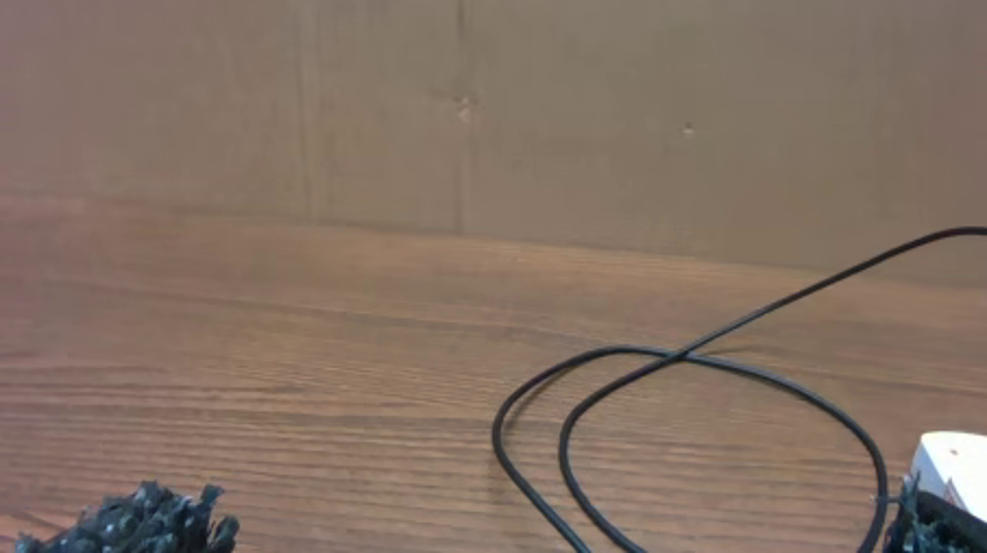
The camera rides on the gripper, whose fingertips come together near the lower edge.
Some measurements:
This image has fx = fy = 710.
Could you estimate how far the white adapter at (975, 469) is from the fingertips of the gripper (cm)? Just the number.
29.1

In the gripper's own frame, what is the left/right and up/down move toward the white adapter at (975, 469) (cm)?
18.7 to the right / 13.9 down

